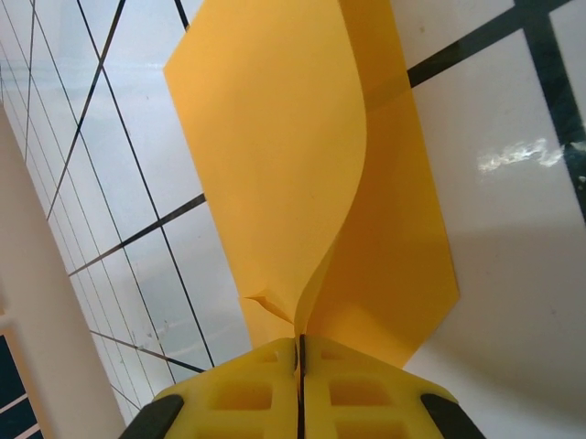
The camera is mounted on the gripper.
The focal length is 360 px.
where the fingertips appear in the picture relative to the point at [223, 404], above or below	Above.
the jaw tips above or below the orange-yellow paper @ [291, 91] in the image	Below.
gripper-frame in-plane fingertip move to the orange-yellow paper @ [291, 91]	0.003 meters to the left; 0.060 meters up.
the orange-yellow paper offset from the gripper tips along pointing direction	0.040 meters.
